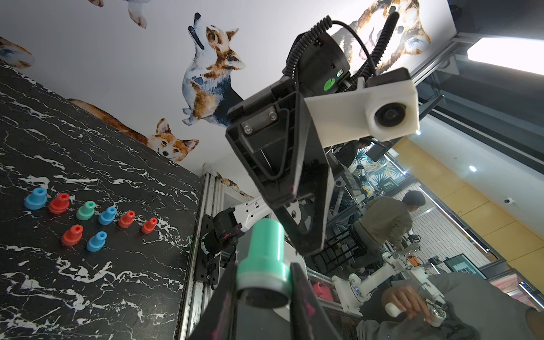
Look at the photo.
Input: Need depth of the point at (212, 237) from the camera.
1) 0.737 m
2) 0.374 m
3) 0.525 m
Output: 3
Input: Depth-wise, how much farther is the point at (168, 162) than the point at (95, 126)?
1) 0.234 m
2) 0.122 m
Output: 2
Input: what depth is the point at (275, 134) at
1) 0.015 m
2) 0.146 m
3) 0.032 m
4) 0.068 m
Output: 2
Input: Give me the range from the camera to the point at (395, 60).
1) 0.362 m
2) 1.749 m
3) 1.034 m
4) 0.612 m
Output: 4
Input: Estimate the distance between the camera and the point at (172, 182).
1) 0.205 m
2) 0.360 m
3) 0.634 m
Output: 3
